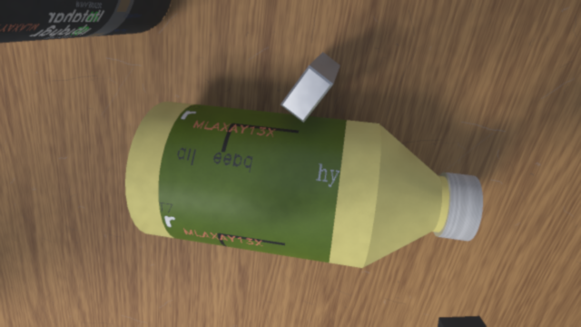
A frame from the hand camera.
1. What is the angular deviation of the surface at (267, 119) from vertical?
approximately 9 degrees
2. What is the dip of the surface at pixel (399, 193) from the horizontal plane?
approximately 45 degrees
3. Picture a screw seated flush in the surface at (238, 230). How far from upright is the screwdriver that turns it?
approximately 14 degrees
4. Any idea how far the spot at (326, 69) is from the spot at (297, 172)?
approximately 44 millimeters
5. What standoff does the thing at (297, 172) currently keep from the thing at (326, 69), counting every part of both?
approximately 5 millimeters
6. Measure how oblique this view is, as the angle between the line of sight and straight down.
approximately 24 degrees
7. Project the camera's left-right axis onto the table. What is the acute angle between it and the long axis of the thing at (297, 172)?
approximately 4 degrees
